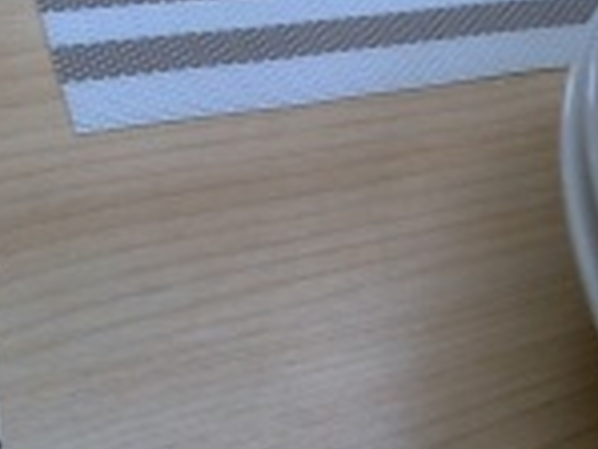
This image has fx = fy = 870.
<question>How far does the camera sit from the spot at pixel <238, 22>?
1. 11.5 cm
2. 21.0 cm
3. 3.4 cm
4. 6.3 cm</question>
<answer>2</answer>
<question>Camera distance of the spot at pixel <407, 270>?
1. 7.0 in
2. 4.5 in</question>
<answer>1</answer>
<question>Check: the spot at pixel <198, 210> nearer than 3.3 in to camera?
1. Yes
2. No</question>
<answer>2</answer>
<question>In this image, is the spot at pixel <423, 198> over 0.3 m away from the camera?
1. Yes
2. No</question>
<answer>2</answer>
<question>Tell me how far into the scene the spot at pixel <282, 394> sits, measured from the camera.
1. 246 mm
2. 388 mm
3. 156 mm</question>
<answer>3</answer>
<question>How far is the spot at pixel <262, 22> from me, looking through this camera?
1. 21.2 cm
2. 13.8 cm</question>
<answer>1</answer>
